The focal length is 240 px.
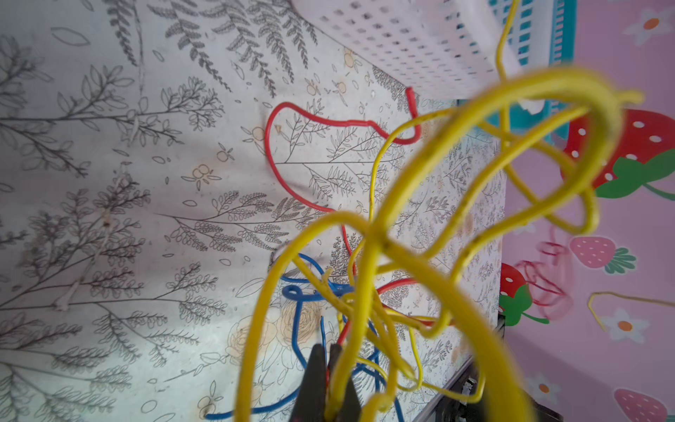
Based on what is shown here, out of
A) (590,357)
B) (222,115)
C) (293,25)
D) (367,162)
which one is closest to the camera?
(222,115)

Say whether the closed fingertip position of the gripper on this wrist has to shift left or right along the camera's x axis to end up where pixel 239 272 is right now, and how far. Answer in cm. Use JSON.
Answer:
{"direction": "left", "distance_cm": 5.4}

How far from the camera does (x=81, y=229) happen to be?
0.329ft

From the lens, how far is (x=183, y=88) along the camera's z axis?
0.399 feet

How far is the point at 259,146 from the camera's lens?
0.493 feet

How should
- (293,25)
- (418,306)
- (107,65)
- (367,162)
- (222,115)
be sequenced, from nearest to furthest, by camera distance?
(107,65) → (222,115) → (293,25) → (367,162) → (418,306)

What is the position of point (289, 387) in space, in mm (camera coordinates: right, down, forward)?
(-29, 116, 177)

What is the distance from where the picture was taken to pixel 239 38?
0.455 feet

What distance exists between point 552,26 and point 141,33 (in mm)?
340

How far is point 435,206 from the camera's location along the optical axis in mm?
321

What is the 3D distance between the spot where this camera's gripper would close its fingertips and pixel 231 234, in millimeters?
87

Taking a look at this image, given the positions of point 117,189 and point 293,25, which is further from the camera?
point 293,25

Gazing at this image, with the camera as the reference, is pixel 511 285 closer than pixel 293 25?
No

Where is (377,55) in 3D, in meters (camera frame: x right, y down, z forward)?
(0.040, -0.123, 0.187)

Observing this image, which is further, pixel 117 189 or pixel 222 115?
pixel 222 115

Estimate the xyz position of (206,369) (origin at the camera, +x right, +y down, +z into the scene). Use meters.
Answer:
(-0.071, 0.080, 0.137)

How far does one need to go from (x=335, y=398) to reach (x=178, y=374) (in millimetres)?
108

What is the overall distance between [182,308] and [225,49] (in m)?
0.137

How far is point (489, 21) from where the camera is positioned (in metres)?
0.110

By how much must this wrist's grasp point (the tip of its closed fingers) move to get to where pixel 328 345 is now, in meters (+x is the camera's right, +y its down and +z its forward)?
(0.001, 0.048, 0.107)

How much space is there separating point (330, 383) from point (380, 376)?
0.723 feet

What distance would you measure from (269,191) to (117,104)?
0.081 m

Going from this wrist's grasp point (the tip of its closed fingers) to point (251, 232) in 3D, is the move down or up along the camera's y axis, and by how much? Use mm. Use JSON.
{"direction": "up", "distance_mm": 44}

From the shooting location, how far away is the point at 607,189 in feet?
1.611

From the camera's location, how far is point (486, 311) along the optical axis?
51.6 centimetres

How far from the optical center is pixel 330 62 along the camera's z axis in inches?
7.27

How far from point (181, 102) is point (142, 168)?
0.037m
